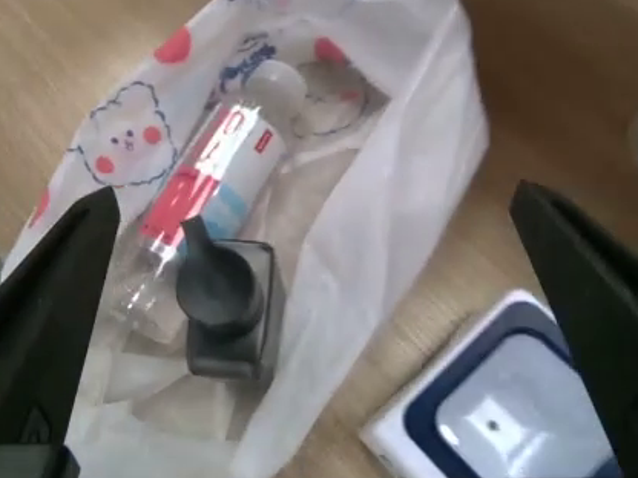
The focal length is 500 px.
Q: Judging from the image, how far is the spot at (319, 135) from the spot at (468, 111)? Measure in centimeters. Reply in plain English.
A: Best guess: 11.7 cm.
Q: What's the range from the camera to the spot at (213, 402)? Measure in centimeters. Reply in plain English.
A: Close to 29.0 cm.
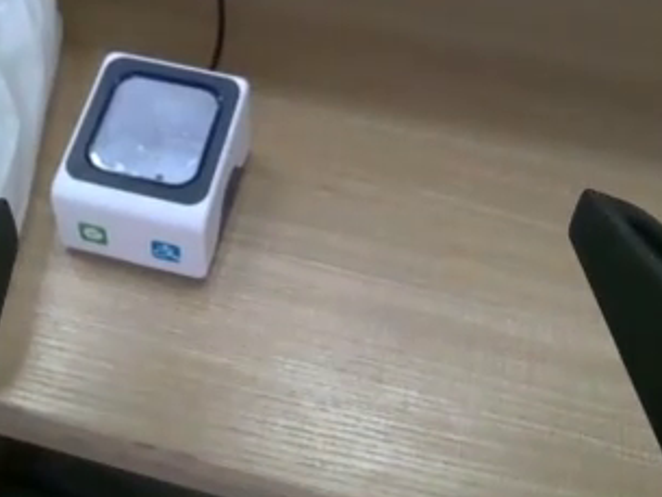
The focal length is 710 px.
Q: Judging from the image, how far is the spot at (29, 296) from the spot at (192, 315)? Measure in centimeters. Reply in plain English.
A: Best guess: 9.9 cm.
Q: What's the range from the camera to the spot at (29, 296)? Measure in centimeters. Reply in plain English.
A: Close to 40.8 cm.
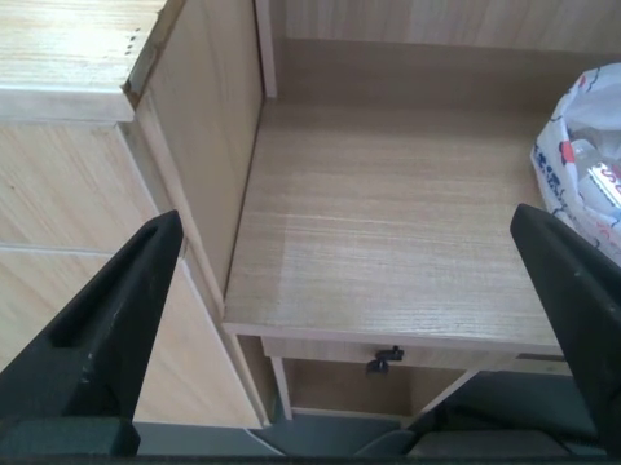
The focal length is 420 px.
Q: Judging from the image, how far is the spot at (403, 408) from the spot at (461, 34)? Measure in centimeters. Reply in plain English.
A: Best guess: 74.0 cm.
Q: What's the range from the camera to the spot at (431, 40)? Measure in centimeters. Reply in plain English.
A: Close to 65.5 cm.
